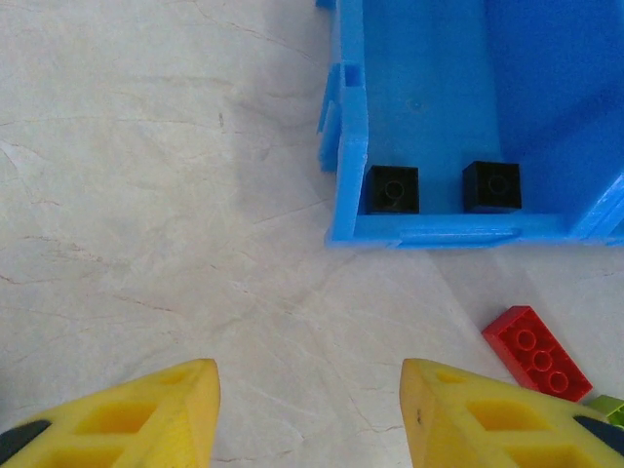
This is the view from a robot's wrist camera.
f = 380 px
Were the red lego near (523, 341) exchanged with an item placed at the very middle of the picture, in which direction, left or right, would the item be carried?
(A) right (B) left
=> (A)
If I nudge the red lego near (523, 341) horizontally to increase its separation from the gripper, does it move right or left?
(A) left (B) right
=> (B)
